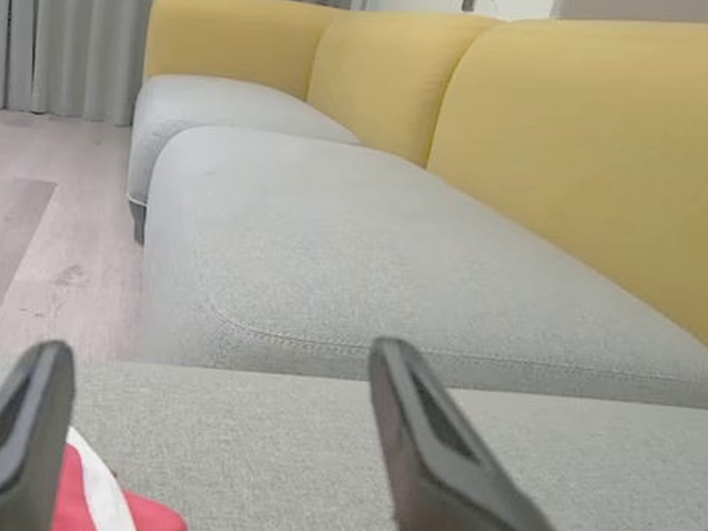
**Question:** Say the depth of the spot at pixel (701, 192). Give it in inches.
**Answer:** 37.9

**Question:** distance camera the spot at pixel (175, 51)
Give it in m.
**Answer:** 2.754

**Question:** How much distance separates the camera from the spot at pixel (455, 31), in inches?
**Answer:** 70.6

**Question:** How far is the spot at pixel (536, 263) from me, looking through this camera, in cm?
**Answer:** 92.3

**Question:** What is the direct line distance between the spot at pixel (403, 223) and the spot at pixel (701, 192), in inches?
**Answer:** 13.5

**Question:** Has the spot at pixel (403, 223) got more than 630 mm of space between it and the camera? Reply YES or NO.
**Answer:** YES

